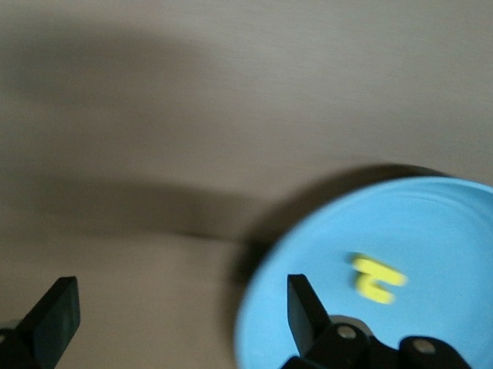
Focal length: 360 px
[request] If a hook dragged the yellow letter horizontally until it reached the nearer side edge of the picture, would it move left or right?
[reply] Right
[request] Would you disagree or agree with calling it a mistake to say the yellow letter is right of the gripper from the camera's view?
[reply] Disagree
